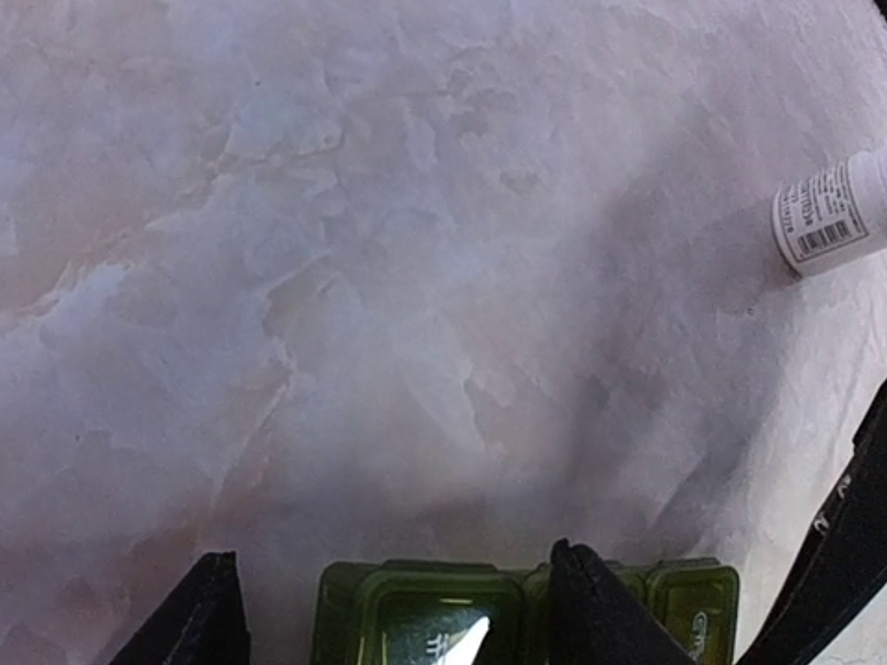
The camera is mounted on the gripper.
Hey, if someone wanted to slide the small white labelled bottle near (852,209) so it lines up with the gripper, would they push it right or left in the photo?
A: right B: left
B: left
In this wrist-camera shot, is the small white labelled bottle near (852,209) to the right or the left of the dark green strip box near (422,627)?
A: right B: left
A: right
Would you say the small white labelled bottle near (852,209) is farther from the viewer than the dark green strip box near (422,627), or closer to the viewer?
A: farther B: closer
A: farther
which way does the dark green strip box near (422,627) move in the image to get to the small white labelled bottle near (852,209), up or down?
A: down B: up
B: up
